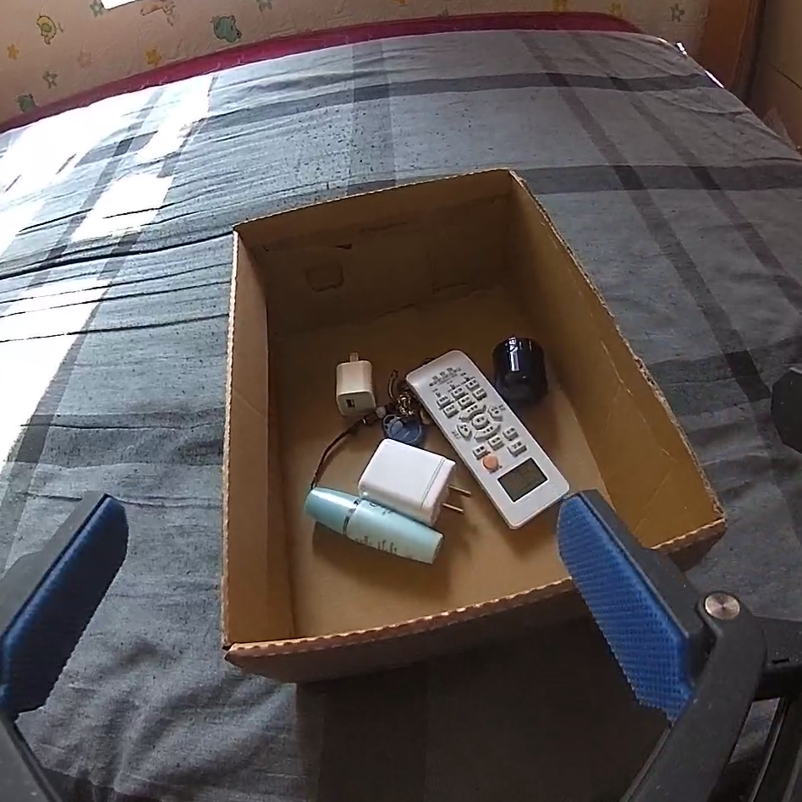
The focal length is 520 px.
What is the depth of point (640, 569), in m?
0.076
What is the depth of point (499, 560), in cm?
29.0
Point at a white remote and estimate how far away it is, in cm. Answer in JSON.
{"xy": [485, 436], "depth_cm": 32.3}
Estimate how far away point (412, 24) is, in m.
1.118
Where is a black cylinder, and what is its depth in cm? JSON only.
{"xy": [519, 365], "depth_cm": 34.0}
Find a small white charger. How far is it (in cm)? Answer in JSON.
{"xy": [352, 385], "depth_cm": 36.5}
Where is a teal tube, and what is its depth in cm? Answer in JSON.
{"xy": [373, 526], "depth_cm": 29.6}
